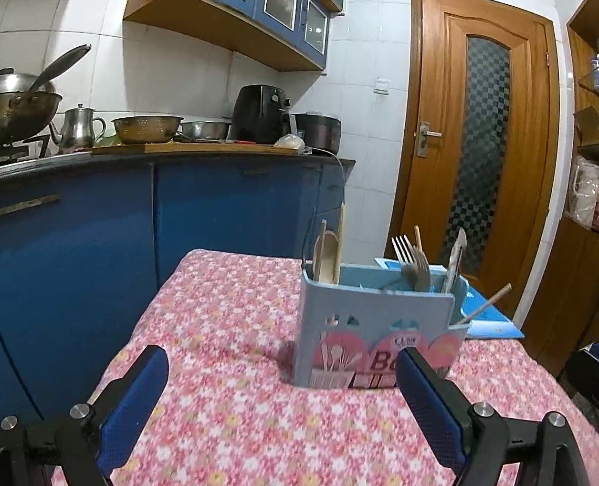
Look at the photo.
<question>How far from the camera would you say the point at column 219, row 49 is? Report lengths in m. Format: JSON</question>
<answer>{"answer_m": 1.154}</answer>
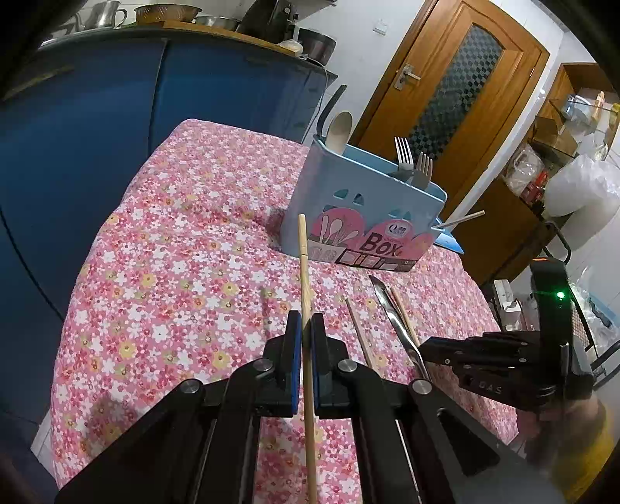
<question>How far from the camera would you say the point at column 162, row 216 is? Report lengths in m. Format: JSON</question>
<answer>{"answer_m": 0.204}</answer>
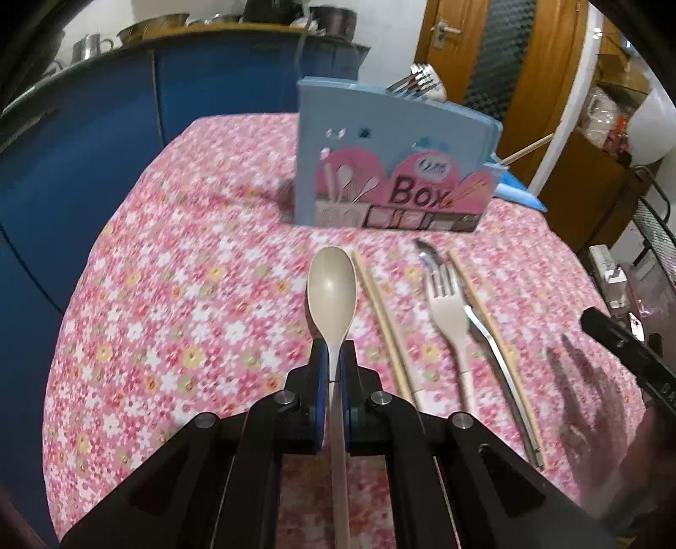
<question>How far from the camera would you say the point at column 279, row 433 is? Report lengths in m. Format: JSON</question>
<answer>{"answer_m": 0.066}</answer>
